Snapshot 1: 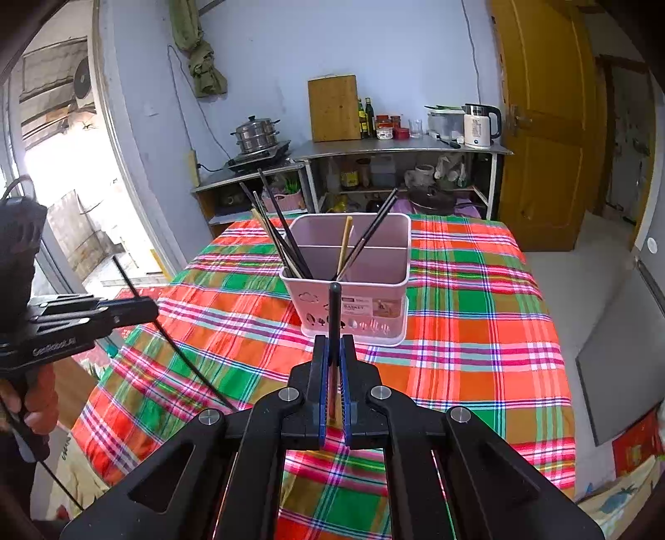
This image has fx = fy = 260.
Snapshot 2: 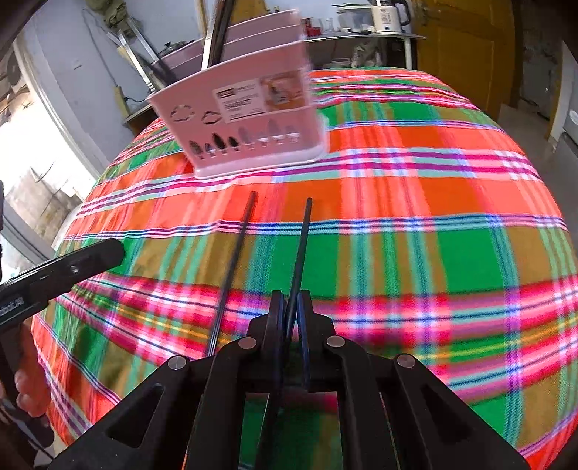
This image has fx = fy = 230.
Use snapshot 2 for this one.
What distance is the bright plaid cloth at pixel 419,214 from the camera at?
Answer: 136mm
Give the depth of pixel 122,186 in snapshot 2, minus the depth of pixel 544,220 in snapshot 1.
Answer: -957mm
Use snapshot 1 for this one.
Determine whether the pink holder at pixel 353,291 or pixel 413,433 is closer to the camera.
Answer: pixel 413,433
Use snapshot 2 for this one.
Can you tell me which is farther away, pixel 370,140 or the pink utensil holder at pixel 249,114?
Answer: pixel 370,140
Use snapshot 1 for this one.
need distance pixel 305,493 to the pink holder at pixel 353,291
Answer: 229mm
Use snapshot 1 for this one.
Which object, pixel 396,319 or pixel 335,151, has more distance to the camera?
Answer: pixel 335,151
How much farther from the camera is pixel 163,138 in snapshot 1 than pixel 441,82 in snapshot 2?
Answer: 774mm
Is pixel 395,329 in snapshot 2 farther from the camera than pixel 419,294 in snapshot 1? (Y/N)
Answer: N
